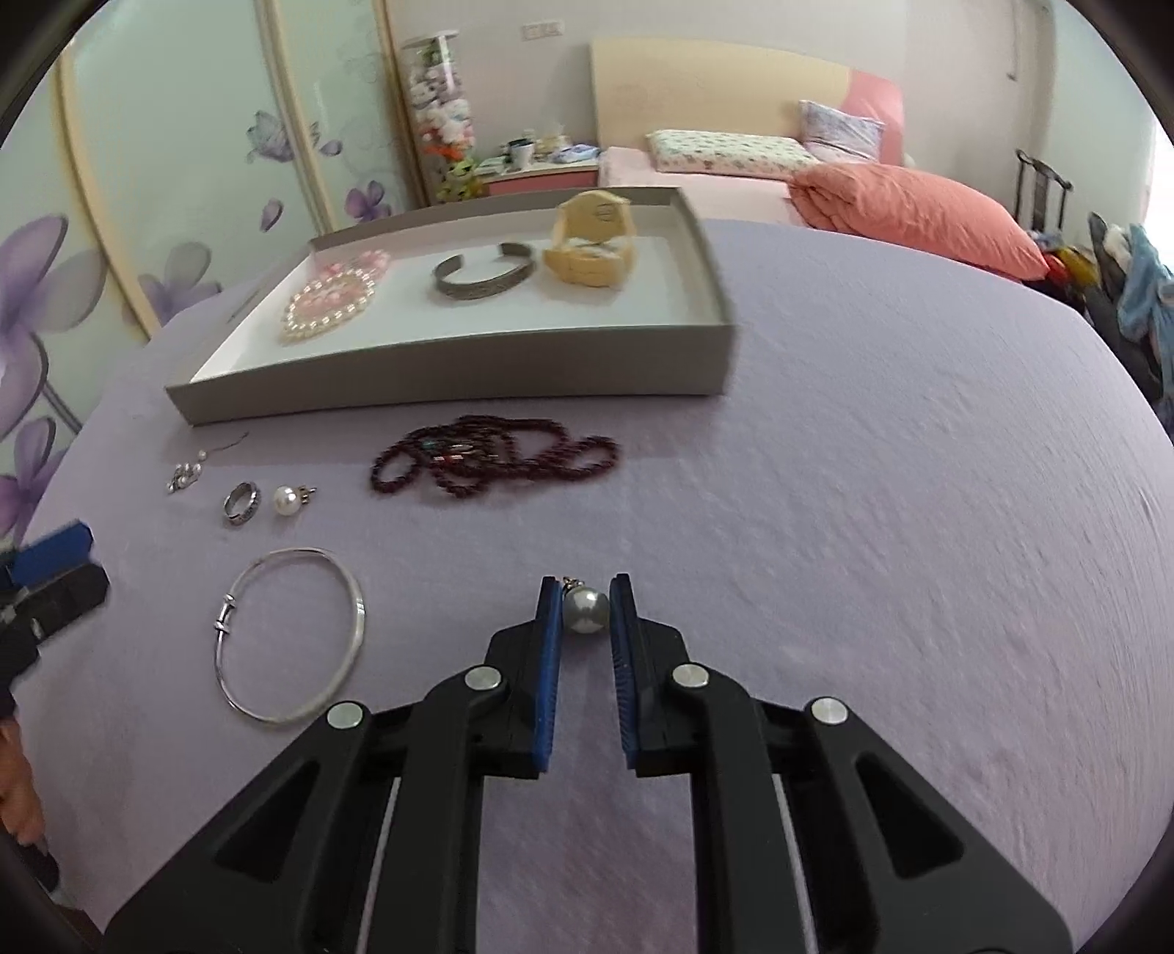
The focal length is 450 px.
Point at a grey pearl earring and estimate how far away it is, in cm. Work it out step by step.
Position in the image: (585, 608)
Endpoints: (586, 585), (586, 635)
Apparent span = 635 - 585 = 50 px
True span: about 1.4 cm
Distance = focal length * true span / apparent span = 450 * 1.4 / 50 = 12.6 cm
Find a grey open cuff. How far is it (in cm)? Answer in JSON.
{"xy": [482, 274], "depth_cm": 27.1}
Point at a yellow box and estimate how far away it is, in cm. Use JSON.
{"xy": [591, 237], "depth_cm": 27.9}
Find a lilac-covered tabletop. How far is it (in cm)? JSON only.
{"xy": [844, 456], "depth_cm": 15.8}
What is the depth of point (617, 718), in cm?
10.9
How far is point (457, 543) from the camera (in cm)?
14.8
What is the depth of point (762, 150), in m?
1.317
